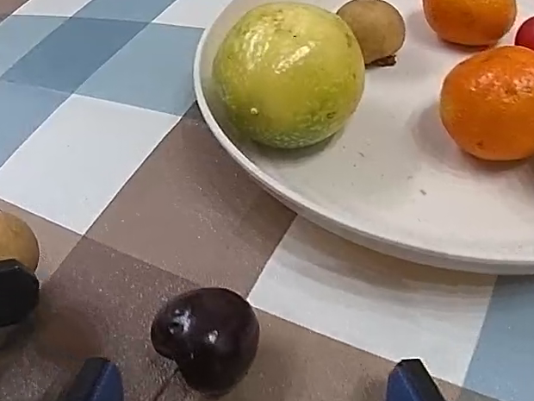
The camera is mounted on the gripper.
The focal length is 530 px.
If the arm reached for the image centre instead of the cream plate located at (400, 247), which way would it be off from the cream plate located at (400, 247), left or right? left
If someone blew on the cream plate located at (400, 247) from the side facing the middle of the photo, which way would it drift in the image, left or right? right
